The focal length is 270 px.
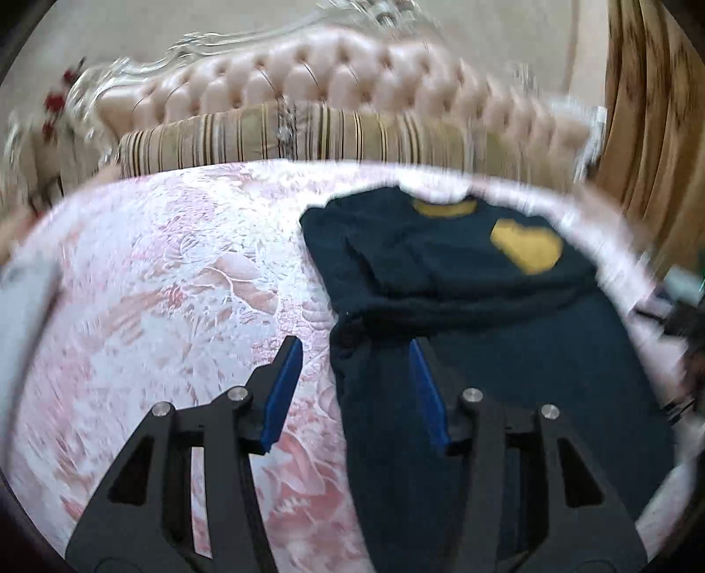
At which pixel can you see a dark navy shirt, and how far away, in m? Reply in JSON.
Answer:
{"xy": [476, 318], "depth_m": 0.200}

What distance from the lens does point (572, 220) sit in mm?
429

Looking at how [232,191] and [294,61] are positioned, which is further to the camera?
[294,61]

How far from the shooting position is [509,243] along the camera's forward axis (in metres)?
0.253

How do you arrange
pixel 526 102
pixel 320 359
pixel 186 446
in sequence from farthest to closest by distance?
pixel 526 102, pixel 320 359, pixel 186 446

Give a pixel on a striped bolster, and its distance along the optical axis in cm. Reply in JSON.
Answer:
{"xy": [309, 137], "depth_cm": 61.1}

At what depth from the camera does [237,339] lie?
17.8 cm

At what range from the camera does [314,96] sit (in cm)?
67.5

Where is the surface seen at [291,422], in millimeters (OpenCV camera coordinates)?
(-39, 86, 142)

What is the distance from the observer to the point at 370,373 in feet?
0.532

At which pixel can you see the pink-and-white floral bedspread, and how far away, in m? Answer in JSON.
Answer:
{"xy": [176, 287], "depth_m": 0.203}

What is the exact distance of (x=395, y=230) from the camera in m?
0.248

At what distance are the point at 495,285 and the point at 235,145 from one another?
66.3cm

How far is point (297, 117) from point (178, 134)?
0.337 meters

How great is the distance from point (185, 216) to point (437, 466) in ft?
1.155

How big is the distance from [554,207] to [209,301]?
0.633 metres

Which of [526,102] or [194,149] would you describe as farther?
[526,102]

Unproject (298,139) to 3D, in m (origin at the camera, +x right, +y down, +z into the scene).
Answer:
(-0.147, -0.349, 0.617)

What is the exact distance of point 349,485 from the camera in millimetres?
115

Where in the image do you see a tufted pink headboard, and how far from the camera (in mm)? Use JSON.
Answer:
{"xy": [331, 75], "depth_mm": 649}

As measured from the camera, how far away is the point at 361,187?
14.68 inches
